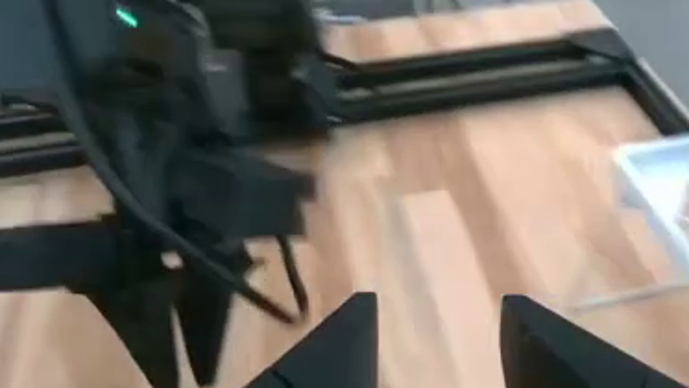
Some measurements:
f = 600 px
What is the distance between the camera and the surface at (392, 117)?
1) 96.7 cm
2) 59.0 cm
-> 2)
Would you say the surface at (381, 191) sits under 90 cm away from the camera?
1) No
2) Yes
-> 2)
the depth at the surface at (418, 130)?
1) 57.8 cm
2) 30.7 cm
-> 1)
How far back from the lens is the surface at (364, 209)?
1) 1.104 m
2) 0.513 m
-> 2)
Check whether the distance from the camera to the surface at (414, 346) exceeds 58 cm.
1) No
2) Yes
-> 1)
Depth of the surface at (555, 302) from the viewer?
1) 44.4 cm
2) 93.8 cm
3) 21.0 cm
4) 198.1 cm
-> 1)
